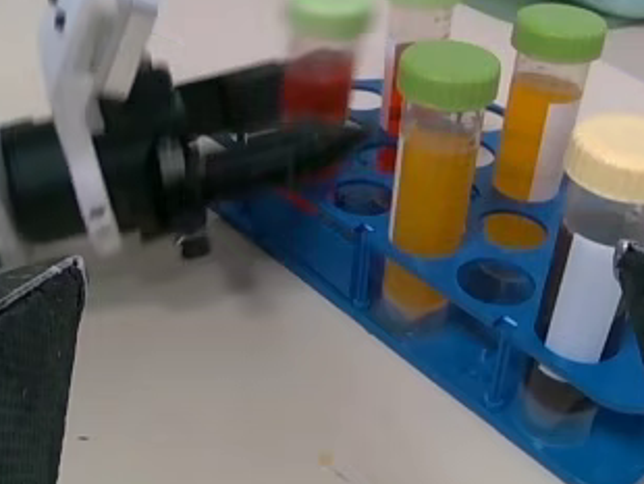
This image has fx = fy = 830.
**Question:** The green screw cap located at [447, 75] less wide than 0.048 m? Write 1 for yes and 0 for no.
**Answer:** 1

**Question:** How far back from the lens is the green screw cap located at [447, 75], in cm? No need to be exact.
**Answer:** ~27 cm.

